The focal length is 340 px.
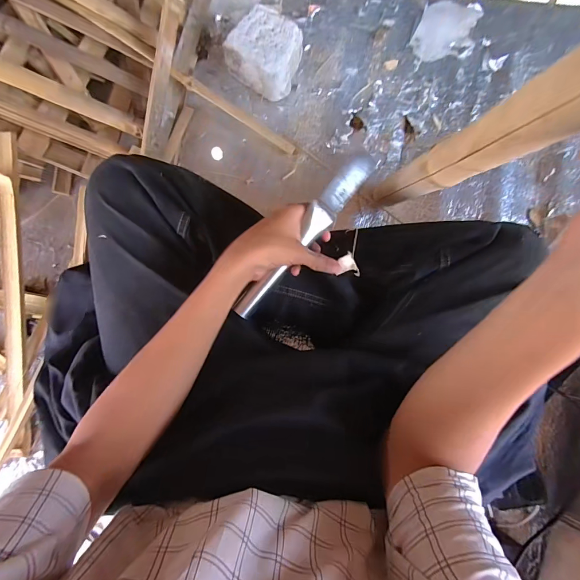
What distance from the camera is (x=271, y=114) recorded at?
674 mm

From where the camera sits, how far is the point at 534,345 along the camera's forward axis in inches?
8.88

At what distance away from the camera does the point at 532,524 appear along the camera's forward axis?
48.9cm

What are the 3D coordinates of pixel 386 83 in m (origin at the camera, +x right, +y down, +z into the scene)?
(0.196, -0.418, 0.682)

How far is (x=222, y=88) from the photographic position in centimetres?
68.6

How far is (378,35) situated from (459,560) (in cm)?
86.1

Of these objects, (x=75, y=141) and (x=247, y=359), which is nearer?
(x=247, y=359)

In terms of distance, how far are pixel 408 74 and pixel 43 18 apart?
68.6cm

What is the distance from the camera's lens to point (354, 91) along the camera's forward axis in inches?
26.72

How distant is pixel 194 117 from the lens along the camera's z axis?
26.63 inches

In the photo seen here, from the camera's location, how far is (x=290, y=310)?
1.624 feet

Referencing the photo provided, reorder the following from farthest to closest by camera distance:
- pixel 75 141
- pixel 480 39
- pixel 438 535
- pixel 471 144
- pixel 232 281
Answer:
pixel 480 39
pixel 75 141
pixel 232 281
pixel 471 144
pixel 438 535

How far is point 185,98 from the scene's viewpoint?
672mm

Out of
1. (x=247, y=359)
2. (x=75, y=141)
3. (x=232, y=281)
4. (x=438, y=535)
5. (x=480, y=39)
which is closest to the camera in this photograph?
(x=438, y=535)

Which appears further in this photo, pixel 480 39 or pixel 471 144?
pixel 480 39

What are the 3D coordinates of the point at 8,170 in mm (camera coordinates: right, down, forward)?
(-460, -195, 549)

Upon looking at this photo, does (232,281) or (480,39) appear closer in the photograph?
(232,281)

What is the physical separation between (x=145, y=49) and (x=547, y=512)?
1.014 m

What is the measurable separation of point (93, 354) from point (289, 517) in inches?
12.44

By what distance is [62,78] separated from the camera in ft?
1.947

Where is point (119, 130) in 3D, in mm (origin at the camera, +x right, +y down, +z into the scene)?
(-319, -297, 629)

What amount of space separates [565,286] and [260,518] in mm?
284

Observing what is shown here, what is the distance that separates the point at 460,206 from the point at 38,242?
792 millimetres
